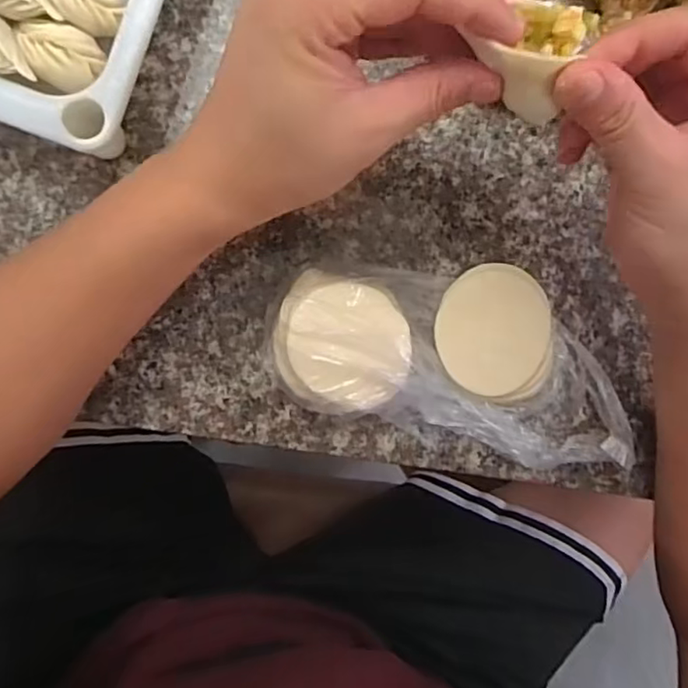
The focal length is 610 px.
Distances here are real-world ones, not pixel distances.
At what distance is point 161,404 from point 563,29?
0.862ft

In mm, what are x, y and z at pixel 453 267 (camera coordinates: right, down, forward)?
(64, -45, 353)

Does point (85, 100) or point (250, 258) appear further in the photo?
point (250, 258)

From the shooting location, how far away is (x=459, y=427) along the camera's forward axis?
0.344m

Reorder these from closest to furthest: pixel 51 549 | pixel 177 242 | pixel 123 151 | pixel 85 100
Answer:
pixel 177 242, pixel 85 100, pixel 123 151, pixel 51 549

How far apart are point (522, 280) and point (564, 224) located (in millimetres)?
49

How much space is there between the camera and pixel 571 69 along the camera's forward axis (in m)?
0.224

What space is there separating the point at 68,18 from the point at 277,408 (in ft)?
0.724

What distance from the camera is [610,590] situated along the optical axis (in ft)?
1.949

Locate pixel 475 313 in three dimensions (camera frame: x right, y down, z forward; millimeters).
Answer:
(74, -17, 341)

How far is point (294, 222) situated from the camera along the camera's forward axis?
13.46 inches

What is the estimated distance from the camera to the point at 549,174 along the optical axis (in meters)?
0.355

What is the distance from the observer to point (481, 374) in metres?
0.342

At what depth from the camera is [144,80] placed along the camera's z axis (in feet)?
1.077

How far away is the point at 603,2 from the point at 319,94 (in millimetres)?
206

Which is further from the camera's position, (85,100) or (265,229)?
(265,229)

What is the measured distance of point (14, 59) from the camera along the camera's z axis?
0.277 metres

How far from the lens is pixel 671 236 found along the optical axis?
251 millimetres

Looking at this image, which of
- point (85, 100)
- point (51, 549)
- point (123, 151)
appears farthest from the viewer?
point (51, 549)

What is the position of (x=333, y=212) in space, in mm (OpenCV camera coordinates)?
(-6, -75, 344)

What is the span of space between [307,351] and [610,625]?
0.490 m

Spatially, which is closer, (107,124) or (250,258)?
(107,124)

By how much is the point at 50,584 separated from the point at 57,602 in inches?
0.77
